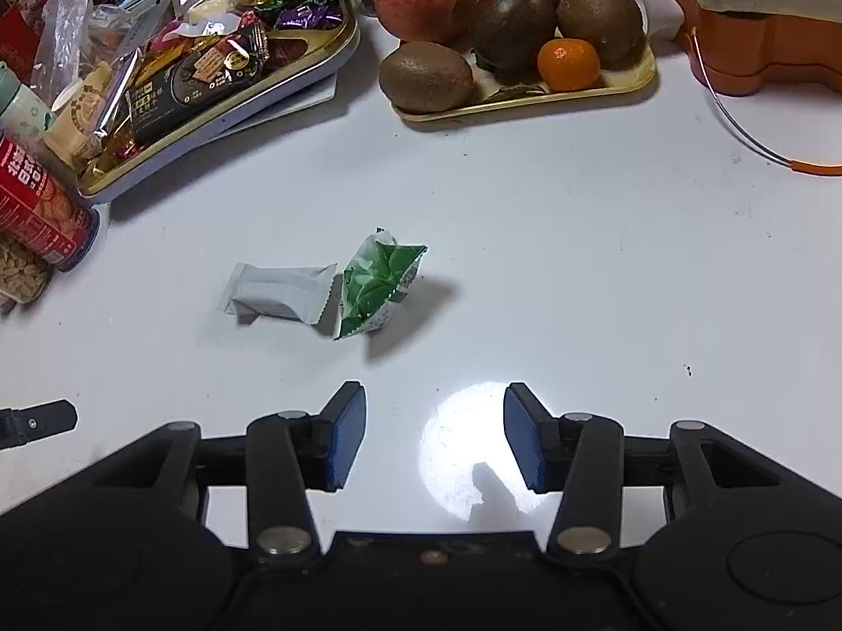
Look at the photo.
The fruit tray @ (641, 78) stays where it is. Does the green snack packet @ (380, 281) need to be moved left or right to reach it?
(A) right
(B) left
(A)
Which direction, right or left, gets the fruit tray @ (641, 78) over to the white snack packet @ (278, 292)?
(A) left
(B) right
(A)
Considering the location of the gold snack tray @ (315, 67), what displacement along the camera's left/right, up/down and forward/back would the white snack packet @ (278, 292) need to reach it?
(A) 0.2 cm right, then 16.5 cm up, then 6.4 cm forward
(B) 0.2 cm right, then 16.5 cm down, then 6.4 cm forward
(A)
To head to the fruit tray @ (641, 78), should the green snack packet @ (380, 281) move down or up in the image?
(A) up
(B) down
(A)
